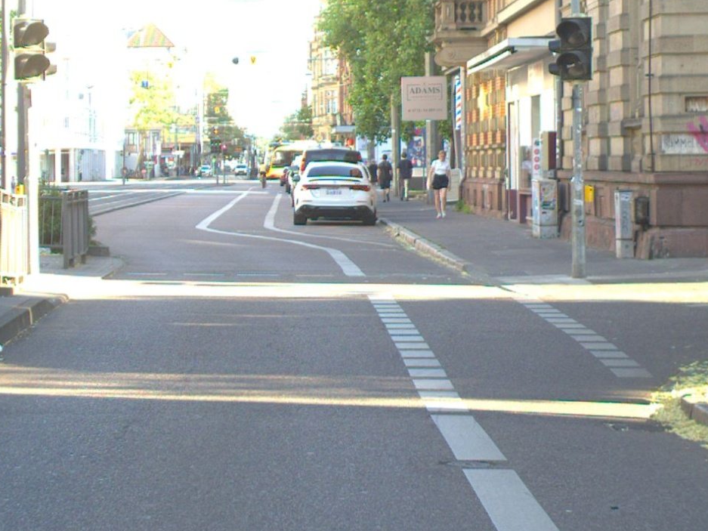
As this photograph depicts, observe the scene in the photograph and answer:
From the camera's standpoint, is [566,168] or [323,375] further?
[566,168]

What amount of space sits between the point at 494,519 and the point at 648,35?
2749 centimetres

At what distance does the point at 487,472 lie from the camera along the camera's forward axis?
12772 mm

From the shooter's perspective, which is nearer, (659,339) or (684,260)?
(659,339)

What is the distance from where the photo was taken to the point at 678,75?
34.7 metres

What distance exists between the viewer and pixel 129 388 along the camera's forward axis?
1683 cm

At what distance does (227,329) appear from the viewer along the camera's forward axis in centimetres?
2183

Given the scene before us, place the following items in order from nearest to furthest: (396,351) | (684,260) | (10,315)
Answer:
1. (396,351)
2. (10,315)
3. (684,260)

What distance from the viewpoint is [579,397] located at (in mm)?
16853

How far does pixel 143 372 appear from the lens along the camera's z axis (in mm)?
18042

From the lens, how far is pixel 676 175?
3423cm

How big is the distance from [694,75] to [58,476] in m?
22.9

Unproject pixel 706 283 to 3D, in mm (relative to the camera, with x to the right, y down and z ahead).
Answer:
(3950, 202, 29123)

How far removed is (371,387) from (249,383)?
861 mm

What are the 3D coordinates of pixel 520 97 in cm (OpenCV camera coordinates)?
(383, -382, 5924)

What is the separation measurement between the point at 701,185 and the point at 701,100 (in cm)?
110

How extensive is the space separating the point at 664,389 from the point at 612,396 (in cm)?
55

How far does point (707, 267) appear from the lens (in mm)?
32300

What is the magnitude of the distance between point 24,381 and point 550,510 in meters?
6.66

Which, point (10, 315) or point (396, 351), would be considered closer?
point (396, 351)

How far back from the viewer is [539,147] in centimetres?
5400

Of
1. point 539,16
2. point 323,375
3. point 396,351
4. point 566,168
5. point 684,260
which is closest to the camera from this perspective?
point 323,375

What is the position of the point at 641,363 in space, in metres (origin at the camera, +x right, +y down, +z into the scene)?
(2.10, 0.71, 18.93)
